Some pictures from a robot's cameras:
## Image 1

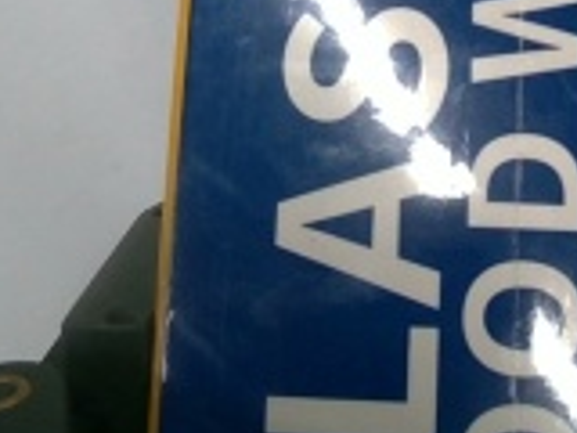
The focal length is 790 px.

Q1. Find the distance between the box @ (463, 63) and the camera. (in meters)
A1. 0.074 m

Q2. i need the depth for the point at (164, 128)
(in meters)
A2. 0.176 m

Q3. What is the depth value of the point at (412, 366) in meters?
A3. 0.070 m

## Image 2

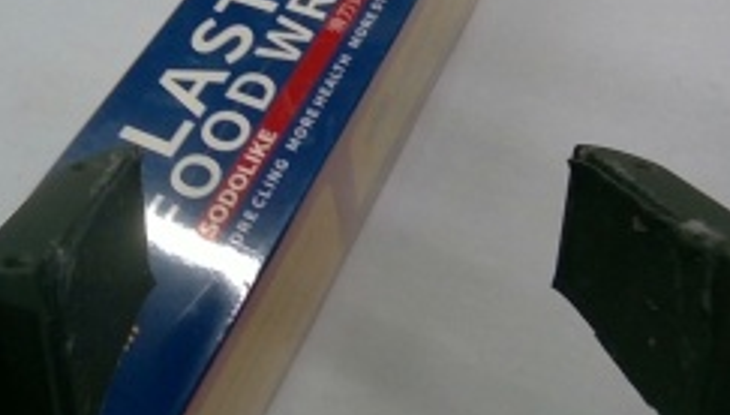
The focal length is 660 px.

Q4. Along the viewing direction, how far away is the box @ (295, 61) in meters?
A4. 0.136 m

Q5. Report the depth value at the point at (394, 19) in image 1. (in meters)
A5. 0.076 m

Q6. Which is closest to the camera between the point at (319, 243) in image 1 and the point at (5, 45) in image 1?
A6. the point at (319, 243) in image 1

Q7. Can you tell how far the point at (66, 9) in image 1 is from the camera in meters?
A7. 0.185 m

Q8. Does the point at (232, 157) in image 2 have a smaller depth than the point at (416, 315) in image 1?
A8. no

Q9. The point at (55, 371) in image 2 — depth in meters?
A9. 0.066 m

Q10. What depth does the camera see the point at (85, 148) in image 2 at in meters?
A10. 0.129 m

